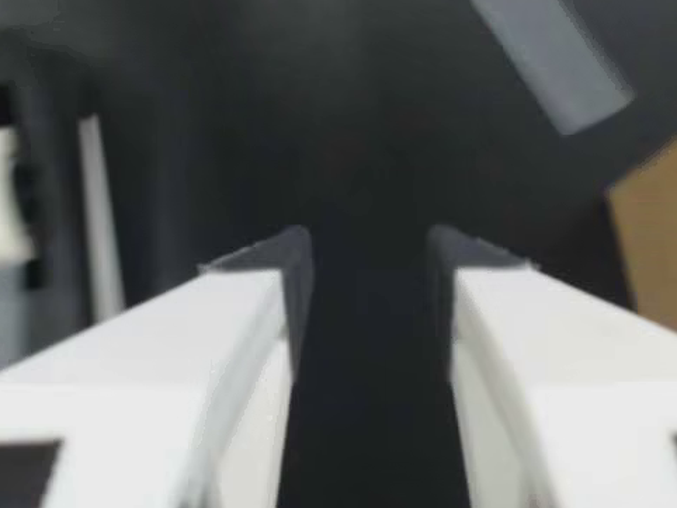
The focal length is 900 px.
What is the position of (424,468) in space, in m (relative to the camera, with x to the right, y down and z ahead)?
(0.035, 0.088, 0.365)

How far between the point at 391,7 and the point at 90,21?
5.17 inches

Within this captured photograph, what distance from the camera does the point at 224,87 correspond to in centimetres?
39.0

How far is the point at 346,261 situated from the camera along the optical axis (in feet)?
1.244

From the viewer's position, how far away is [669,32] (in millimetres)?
402

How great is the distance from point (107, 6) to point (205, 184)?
0.090m

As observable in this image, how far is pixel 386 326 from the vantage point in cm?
37.5

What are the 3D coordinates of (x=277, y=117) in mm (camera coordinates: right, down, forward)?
(-26, -59, 389)

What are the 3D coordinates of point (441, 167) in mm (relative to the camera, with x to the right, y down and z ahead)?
(45, -38, 388)

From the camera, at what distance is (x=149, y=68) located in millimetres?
389

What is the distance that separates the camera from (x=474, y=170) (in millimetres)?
388

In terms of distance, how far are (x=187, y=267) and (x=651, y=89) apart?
219 mm

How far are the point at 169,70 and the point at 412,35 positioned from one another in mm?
107

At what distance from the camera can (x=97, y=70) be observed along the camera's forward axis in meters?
0.388

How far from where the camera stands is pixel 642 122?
15.54 inches

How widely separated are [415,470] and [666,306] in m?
0.120

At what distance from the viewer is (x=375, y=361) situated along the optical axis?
1.222 feet

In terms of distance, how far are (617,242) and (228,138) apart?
174mm
